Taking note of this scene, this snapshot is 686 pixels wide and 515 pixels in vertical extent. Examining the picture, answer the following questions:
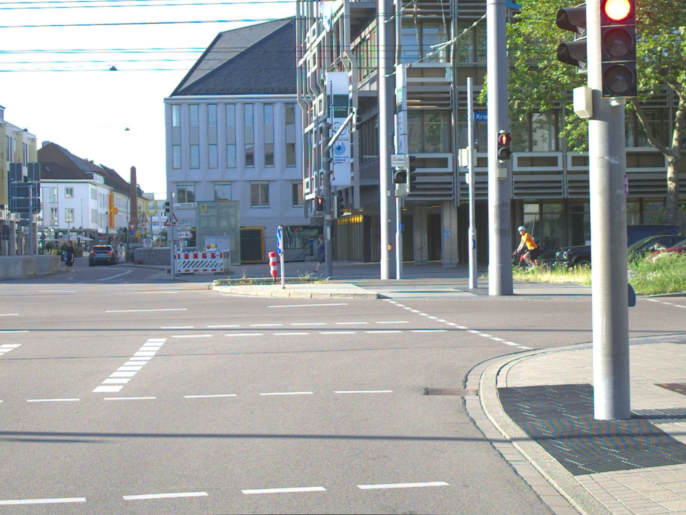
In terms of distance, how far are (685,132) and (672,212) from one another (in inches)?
234

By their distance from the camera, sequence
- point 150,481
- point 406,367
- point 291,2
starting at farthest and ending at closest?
point 291,2
point 406,367
point 150,481

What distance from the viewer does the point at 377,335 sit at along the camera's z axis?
20.5 meters

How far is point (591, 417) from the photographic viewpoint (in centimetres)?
1171

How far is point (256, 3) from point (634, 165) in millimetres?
35762

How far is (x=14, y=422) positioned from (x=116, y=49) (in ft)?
76.4

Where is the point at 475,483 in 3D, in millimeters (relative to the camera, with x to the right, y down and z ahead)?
(793, 1345, 8808)

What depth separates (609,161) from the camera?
67.6 meters

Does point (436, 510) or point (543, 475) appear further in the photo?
point (543, 475)

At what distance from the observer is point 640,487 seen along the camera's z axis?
8.62m

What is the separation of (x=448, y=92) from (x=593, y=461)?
57989 millimetres

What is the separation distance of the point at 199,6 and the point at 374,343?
55.3 ft

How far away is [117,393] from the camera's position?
1355 centimetres

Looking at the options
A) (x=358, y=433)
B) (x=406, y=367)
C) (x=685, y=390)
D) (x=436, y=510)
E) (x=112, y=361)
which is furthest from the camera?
(x=112, y=361)

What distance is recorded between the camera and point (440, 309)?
25.9 meters

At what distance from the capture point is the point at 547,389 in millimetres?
13827

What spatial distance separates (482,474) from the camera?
916cm

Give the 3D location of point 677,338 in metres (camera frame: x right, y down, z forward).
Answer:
(4.55, 1.09, 20.07)

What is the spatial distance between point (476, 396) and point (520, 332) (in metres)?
7.90

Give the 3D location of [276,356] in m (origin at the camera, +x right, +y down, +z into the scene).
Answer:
(-0.79, 1.17, 17.48)

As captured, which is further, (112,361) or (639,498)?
(112,361)

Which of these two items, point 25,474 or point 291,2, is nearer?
point 25,474

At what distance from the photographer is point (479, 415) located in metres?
12.1
